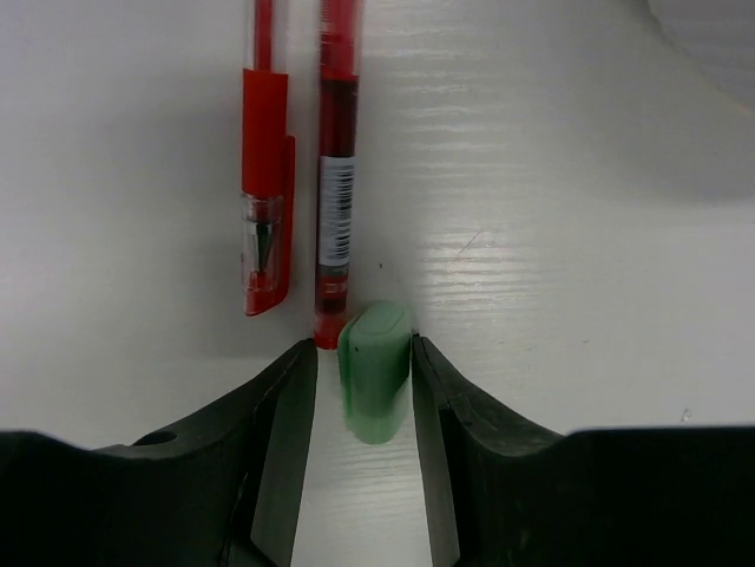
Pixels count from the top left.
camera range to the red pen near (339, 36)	10.9 cm
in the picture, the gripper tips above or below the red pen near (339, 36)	below
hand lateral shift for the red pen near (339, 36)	left by 0.4 cm
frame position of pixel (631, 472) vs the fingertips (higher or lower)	lower
